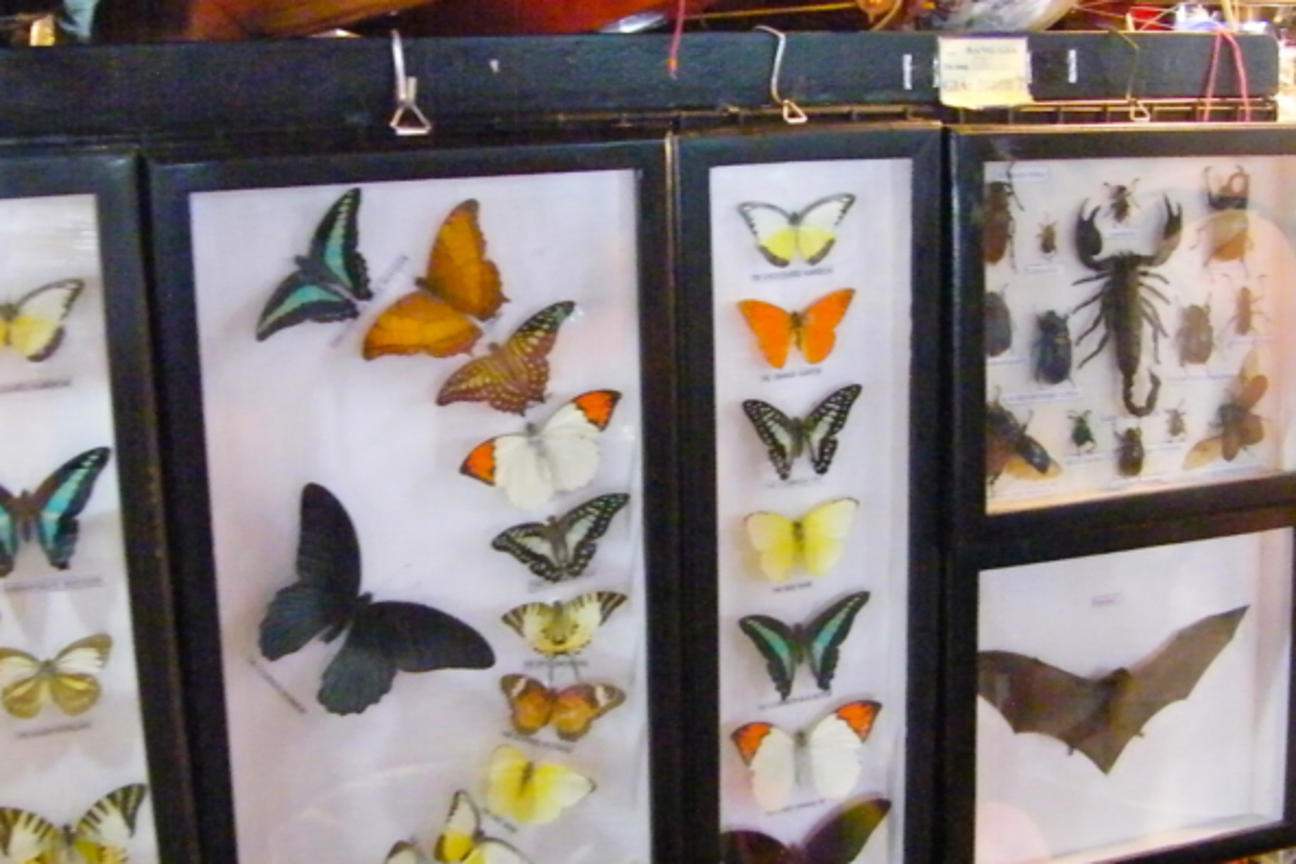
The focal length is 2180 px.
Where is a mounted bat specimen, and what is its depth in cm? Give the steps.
Pixel: (1105, 697)
Endpoints: (1004, 714), (1233, 636)
Apparent size = sqrt((1233 - 1004)**2 + (714 - 636)**2) = 242 px
Physical size ~ 13.7 cm
Depth = focal length * physical size / apparent size = 2180 * 13.7 / 242 = 123.4 cm
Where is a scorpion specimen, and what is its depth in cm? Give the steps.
Pixel: (1124, 300)
Endpoints: (1120, 188), (1131, 415)
Apparent size = sqrt((1131 - 1120)**2 + (415 - 188)**2) = 227 px
Physical size ~ 12.2 cm
Depth = focal length * physical size / apparent size = 2180 * 12.2 / 227 = 117.2 cm
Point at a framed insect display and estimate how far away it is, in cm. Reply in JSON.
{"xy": [422, 540], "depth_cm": 106.1}
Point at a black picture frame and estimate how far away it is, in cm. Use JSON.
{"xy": [212, 496], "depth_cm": 101.8}
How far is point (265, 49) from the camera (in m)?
1.014
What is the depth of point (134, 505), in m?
0.993
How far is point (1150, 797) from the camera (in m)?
1.264
